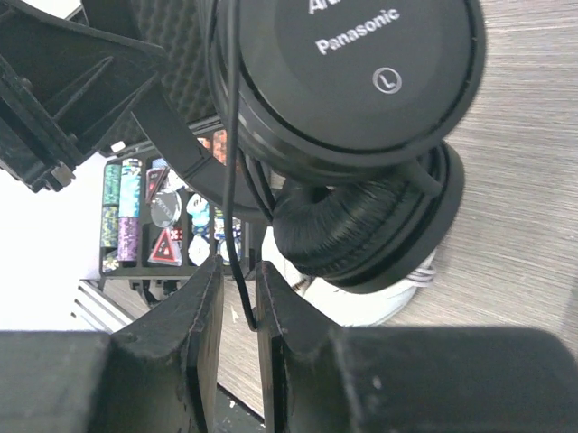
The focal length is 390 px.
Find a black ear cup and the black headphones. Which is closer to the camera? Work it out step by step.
Black ear cup: at (378, 223), depth ≈ 11.3 cm
Black headphones: at (363, 68), depth ≈ 9.0 cm
Depths: 9.0 < 11.3
Answer: black headphones
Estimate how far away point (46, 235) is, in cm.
73.0
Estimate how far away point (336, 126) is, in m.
0.09
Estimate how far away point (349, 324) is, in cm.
36.2
